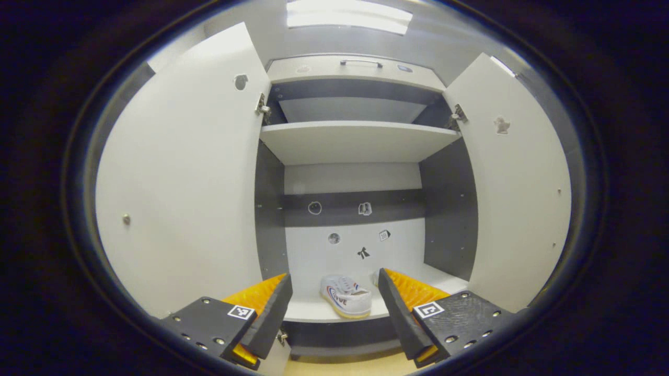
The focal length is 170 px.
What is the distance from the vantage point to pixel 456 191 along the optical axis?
0.408 m

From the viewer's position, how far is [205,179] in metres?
0.162

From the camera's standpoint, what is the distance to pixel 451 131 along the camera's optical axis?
0.355 meters

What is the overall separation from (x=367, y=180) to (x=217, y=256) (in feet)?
1.763

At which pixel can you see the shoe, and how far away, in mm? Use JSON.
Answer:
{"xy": [345, 297], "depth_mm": 297}

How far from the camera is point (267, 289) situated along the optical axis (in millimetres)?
107

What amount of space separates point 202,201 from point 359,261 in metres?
0.551

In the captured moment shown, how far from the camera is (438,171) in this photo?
49.6 cm

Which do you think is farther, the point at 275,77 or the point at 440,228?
the point at 440,228

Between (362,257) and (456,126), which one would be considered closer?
(456,126)

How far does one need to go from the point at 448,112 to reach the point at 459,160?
6.77 inches

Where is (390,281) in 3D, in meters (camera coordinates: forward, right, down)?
(0.113, 0.046, 0.086)

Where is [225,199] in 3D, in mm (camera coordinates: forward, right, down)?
(206, -159, 16)

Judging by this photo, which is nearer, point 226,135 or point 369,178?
point 226,135

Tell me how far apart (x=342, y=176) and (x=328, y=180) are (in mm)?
54

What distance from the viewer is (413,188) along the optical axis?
61.1 centimetres

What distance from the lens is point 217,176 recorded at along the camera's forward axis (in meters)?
0.187

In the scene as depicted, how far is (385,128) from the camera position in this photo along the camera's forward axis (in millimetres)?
347
